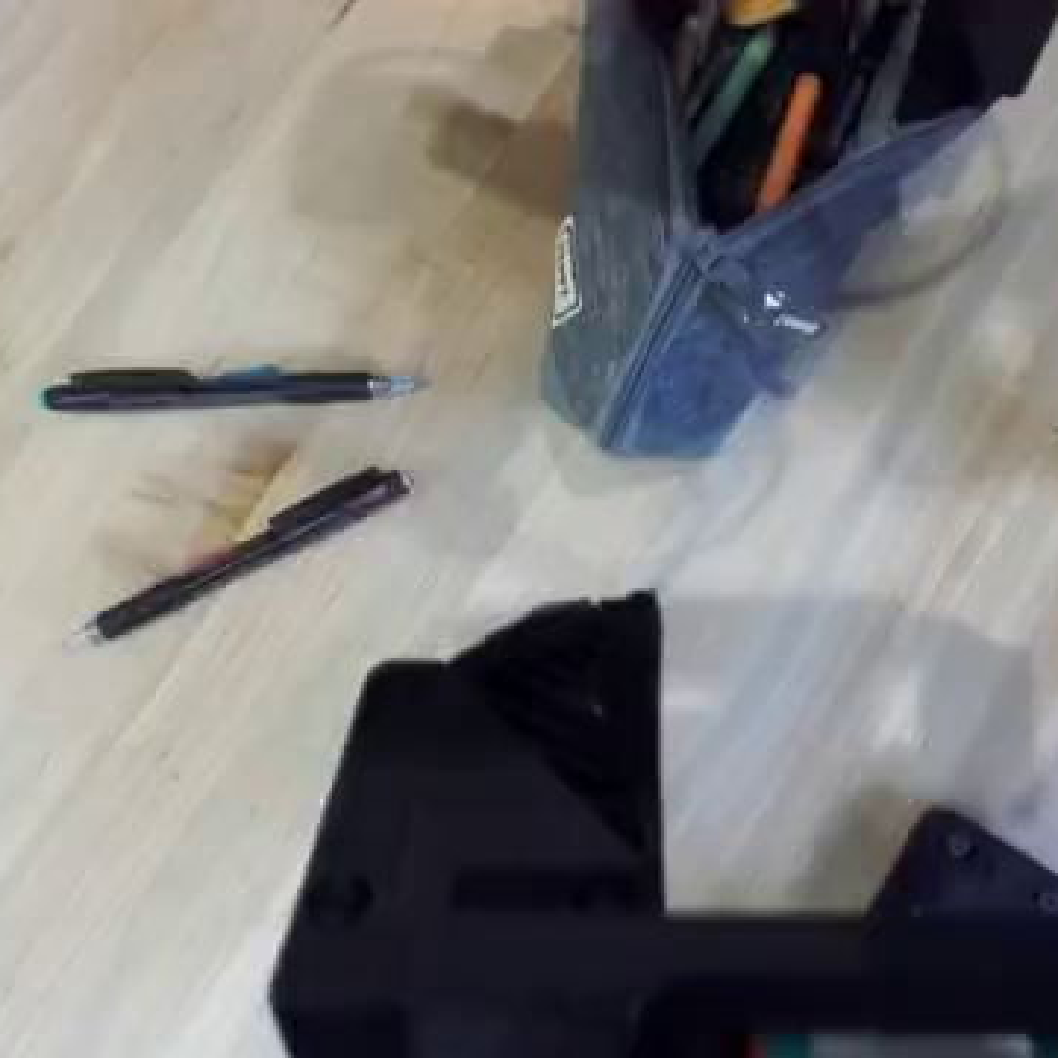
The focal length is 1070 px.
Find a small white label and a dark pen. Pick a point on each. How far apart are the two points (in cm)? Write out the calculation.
Small white label: at (565, 236), depth ≈ 39.9 cm
Dark pen: at (362, 495), depth ≈ 41.9 cm
Gap in the image plane ≈ 12.5 cm
Depth gap = 41.9 - 39.9 = 2.0 cm
Straight-line distance = √(gap in the image plane² + depth gap²) = √(12.5² + 2.0²) = 12.7 cm
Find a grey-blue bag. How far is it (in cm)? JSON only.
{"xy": [689, 304], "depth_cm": 35.1}
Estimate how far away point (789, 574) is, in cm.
42.9
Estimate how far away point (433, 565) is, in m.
0.42
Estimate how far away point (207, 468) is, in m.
0.43
